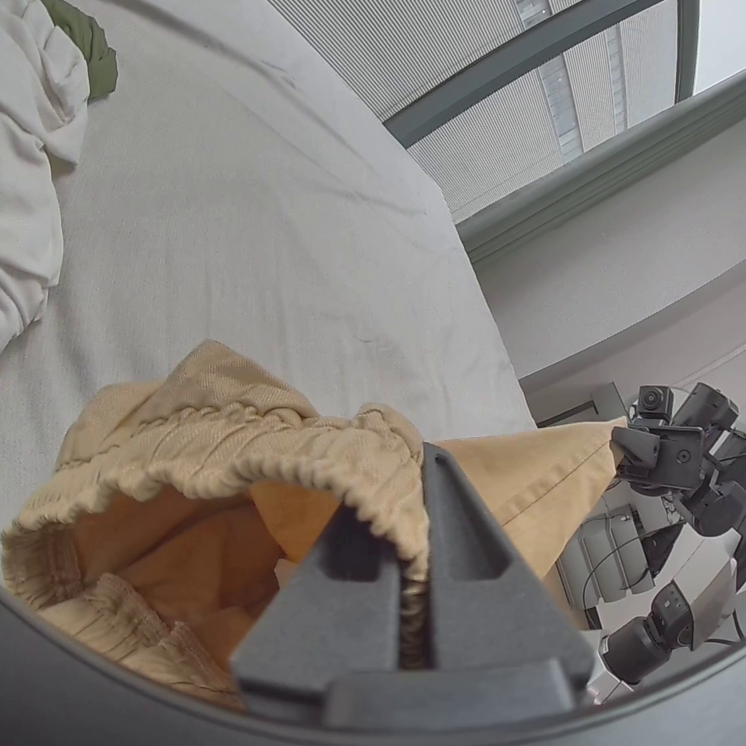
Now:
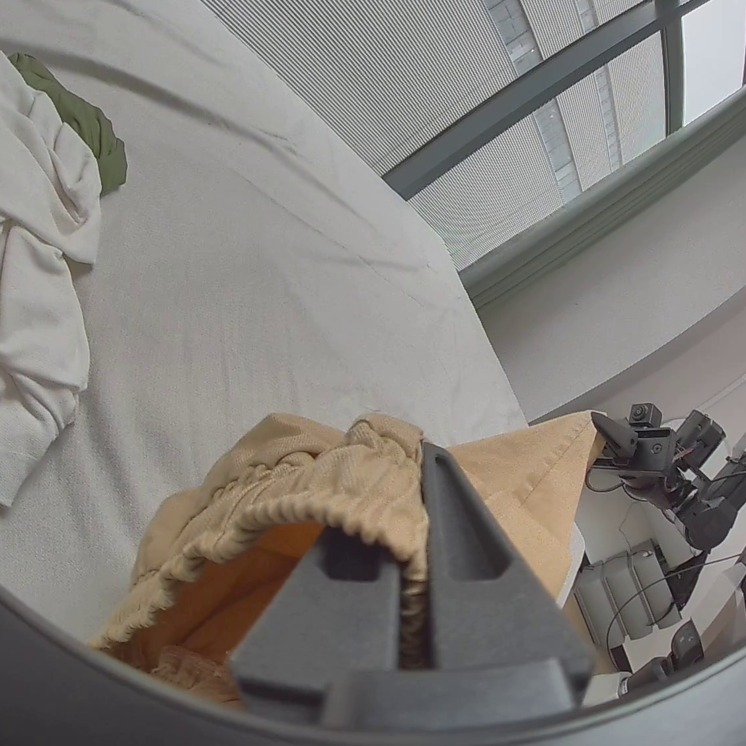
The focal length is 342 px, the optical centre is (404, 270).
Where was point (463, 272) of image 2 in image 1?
[459, 225]
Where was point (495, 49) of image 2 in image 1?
[503, 4]
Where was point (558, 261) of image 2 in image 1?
[554, 223]
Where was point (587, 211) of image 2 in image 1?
[587, 174]
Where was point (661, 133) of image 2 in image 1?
[669, 100]
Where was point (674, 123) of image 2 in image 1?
[683, 91]
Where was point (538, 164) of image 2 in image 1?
[540, 124]
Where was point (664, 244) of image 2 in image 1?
[662, 214]
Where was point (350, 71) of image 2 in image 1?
[353, 13]
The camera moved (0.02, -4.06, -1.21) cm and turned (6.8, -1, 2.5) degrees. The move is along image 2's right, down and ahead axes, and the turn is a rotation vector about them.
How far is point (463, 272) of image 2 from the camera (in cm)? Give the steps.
Same point in image 1: (459, 225)
Lens distortion: small
Corrected for the turn = (459, 225) rotated by (-6.8, 1, -2.5) degrees = (464, 263)
Shift in y = 263 - 272 = -9 px, too small to triangulate
Depth by eye ≈ 194.6 cm
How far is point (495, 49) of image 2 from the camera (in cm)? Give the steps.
Same point in image 1: (503, 4)
Lens distortion: too large to triangulate
Depth by eye ≈ 121.8 cm
